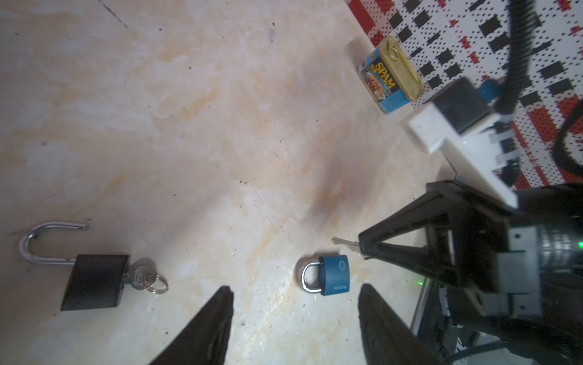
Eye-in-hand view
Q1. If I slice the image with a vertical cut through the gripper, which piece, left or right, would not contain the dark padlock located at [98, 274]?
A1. right

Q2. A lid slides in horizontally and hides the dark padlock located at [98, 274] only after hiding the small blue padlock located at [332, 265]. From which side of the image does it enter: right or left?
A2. right

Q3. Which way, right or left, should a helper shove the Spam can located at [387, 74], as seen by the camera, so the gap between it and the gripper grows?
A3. right

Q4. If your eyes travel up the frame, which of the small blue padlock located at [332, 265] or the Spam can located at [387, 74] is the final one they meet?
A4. the Spam can

